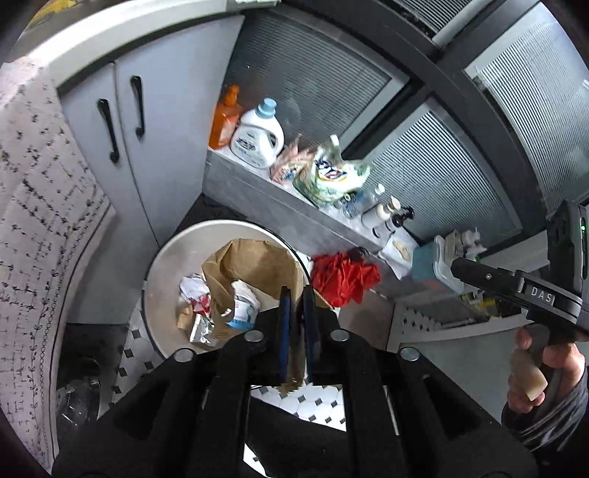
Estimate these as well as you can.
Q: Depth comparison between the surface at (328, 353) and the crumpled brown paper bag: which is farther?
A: The crumpled brown paper bag
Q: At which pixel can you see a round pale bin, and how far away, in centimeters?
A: (158, 279), 26.7 cm
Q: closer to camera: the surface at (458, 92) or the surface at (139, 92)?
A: The surface at (139, 92)
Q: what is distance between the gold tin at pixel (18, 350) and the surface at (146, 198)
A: Not in frame
